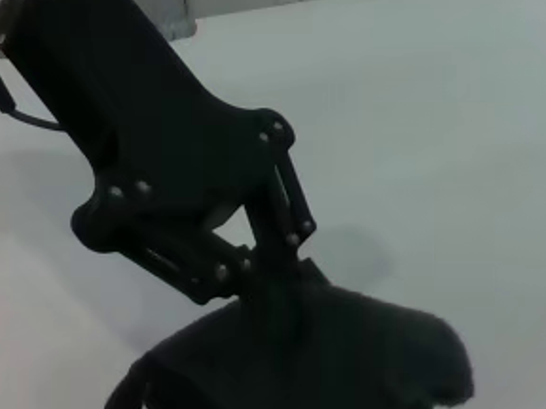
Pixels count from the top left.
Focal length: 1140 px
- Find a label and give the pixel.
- I don't see the label anywhere in the frame.
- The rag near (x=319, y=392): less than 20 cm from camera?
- no
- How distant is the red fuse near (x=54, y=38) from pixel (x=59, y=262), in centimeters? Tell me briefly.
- I don't see a red fuse.
